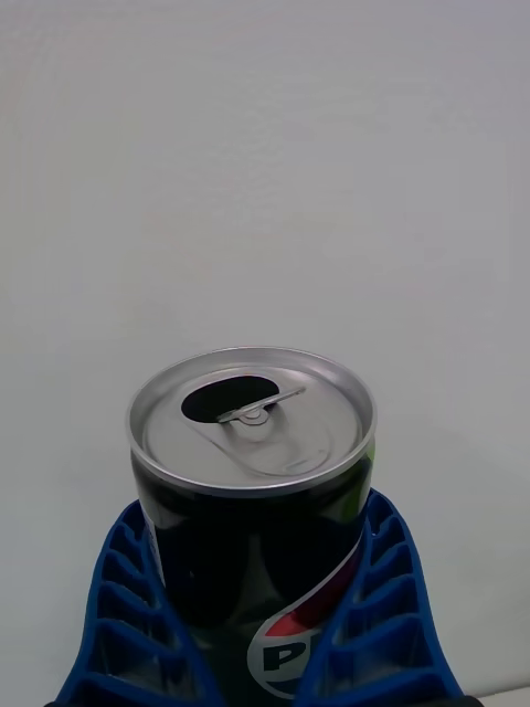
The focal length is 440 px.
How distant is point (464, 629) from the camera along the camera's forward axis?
33.9 cm

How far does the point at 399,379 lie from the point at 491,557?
16.9cm

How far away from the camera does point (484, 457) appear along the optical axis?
0.896 ft

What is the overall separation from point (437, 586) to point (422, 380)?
171 mm

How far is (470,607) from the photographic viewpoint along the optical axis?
13.00 inches

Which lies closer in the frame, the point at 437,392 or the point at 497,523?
the point at 437,392

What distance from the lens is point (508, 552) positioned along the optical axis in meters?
0.311

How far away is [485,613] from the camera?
1.100ft

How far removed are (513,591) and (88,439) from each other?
33.1 centimetres

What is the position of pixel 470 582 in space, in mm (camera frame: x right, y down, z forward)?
(154, 168, 319)

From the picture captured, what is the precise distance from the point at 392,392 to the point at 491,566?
0.567 feet

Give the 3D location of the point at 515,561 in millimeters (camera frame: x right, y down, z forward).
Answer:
(185, 152, 316)

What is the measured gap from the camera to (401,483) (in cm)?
27.2

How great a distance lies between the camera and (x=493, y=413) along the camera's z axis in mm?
262

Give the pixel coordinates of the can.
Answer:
[253, 486]

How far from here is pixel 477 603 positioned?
329 millimetres
